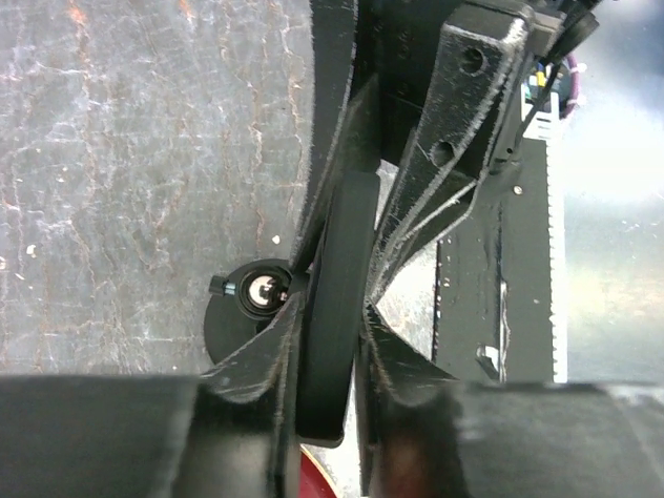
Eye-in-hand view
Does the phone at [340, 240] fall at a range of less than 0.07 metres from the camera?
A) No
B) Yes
A)
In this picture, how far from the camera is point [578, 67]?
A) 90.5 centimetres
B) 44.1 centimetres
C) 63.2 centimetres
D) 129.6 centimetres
B)
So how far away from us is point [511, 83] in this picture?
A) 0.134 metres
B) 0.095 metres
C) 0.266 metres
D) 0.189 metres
A)
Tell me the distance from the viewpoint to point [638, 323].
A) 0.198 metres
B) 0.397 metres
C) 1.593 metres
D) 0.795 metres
B)
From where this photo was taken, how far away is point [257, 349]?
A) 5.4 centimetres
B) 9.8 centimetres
B)
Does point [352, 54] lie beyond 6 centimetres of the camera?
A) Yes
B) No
A)
